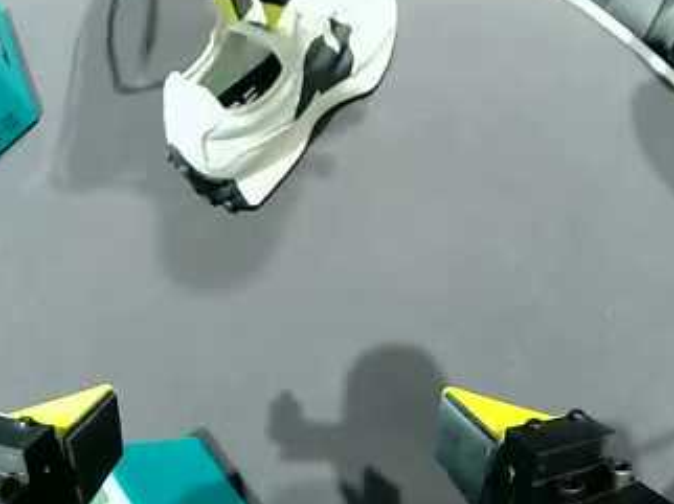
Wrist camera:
> In this image, is the spot at pixel <524, 268> over 43 cm away from the camera? Return a boolean.
false
> Need the farther of the spot at pixel <346, 49> and the spot at pixel <482, 379> from the camera. Tell me briefly.
The spot at pixel <346, 49> is the farther one.
> Please estimate how far the spot at pixel <252, 270> lies from the spot at pixel <386, 197>. Tell me briefly.
12.2 cm
> Find the real distance, not the image one, between the spot at pixel <193, 105> and the spot at pixel <524, 268>. Tell me briefly.
It's about 28.1 cm.
> which is deeper the spot at pixel <193, 105> or the spot at pixel <386, 197>
Tell me briefly.
My answer is the spot at pixel <386, 197>.
